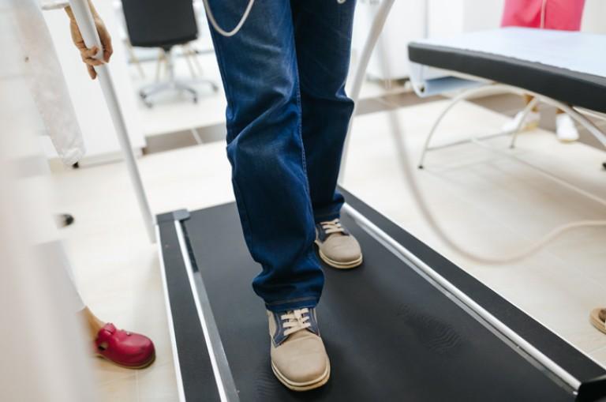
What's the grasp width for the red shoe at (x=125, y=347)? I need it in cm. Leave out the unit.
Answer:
8.5
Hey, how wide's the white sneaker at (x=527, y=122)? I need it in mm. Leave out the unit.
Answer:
85
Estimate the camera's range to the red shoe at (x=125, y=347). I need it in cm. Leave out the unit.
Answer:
180.2
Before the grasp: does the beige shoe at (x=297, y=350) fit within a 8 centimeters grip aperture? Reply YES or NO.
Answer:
NO
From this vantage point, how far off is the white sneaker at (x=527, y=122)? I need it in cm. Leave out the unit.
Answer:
317.2
